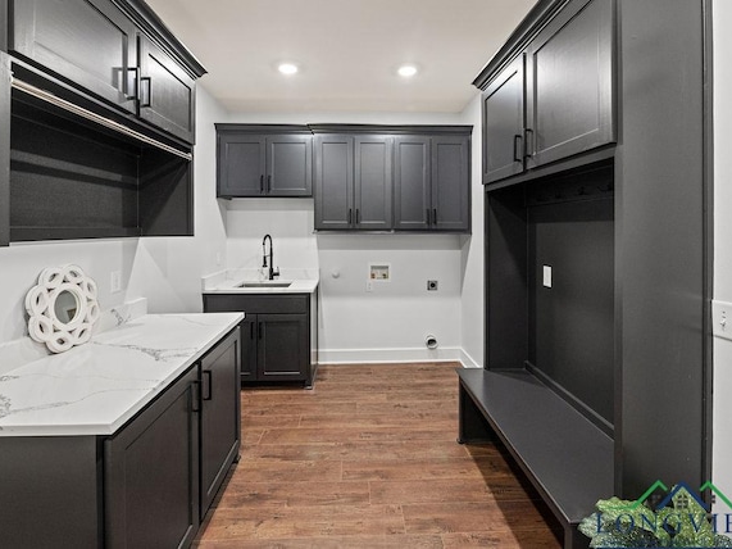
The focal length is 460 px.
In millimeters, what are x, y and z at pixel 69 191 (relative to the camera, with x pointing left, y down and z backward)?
(1353, -378, -2076)

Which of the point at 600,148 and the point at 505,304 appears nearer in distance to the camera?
the point at 600,148

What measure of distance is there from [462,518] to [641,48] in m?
2.07

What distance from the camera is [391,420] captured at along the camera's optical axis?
3.39m

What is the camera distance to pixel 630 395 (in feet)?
4.92

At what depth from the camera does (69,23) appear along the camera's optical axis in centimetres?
150

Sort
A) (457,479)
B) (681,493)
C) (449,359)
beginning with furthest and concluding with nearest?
(449,359) > (457,479) > (681,493)

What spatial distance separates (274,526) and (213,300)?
2.23 meters

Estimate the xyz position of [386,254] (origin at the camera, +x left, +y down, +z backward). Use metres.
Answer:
(-0.22, -0.21, -4.88)

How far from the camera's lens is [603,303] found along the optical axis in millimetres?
2169

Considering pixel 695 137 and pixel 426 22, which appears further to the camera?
pixel 426 22

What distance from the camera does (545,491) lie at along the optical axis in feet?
5.56

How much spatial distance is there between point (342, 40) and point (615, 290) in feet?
7.75

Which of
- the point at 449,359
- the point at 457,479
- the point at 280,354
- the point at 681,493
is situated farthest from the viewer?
the point at 449,359

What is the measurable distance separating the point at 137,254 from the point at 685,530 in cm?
286

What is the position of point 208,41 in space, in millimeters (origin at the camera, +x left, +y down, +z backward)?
(1042, -1536, -3012)

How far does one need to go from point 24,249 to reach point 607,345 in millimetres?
2551

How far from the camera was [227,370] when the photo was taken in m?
2.43

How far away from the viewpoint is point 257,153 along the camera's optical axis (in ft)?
14.4

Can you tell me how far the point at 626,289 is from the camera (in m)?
1.49

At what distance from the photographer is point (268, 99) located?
423cm

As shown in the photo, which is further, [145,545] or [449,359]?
[449,359]

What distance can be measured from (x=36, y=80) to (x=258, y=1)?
1.50 m
